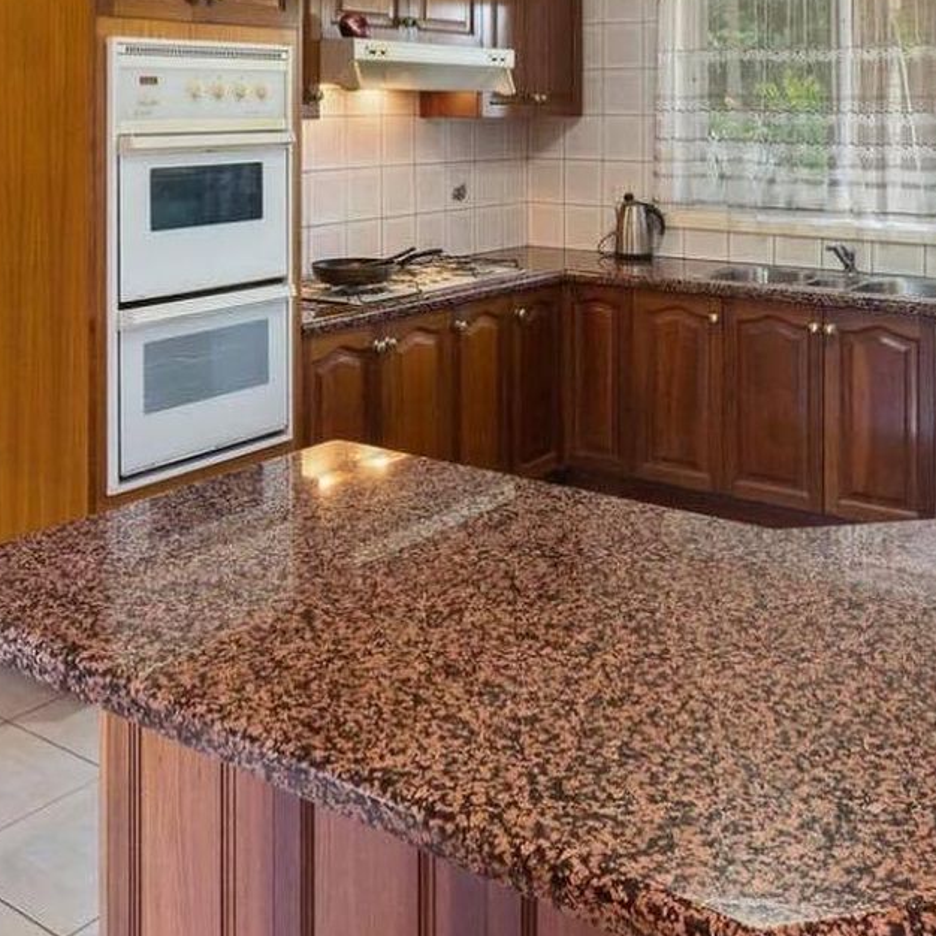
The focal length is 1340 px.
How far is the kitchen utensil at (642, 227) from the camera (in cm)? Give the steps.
Edge pixels: (634, 194), (634, 262)
True size ~ 25.1 cm
Size in the image = 262 - 194 = 68 px
Depth = focal length * true size / size in the image = 1340 * 25.1 / 68 = 494.6 cm
